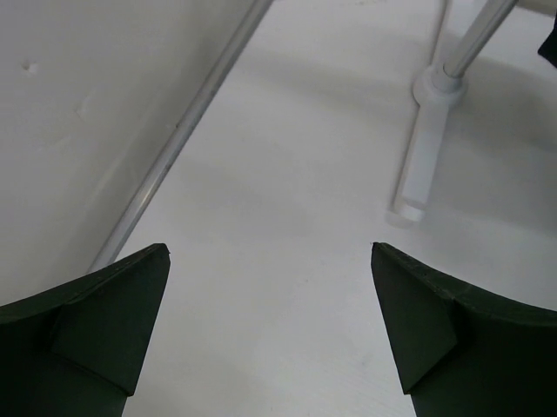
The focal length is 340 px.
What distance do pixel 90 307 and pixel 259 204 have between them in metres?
0.303

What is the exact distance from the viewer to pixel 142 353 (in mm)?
123

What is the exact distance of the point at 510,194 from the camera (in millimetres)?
396

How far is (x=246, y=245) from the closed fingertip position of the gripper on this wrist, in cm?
22.7

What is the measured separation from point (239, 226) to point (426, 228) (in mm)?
210

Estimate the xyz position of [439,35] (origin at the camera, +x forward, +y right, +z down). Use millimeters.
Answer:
(472, 221, -250)

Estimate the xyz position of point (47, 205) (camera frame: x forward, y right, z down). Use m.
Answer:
(0.312, -0.216, -0.007)

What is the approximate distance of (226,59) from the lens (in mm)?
478

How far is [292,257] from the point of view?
1.211 feet

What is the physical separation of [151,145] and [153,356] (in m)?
0.248

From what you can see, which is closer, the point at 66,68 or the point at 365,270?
the point at 66,68

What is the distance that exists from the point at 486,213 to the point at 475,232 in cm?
2.8

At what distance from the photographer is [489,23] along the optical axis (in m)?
0.313

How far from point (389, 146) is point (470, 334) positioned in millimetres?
370

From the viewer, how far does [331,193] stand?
39.4 centimetres

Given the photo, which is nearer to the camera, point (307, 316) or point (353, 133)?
point (307, 316)

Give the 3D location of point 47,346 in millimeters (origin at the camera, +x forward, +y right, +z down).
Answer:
(74, -51, 29)

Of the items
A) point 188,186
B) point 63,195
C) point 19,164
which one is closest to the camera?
point 19,164

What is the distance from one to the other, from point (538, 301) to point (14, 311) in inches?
17.28

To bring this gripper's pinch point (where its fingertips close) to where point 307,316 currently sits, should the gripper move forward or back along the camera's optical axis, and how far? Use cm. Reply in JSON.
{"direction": "forward", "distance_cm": 19.9}

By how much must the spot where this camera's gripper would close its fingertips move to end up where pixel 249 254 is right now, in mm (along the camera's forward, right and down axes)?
(221, -29, 28)

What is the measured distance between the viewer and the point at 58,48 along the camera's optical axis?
10.33 inches

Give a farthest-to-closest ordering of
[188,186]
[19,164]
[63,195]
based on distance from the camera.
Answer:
[188,186] > [63,195] > [19,164]

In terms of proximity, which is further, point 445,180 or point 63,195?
point 445,180

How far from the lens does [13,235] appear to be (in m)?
0.291

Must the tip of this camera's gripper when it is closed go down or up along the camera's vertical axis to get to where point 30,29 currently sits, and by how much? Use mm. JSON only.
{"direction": "up", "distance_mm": 146}

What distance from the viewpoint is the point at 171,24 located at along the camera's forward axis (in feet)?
1.234
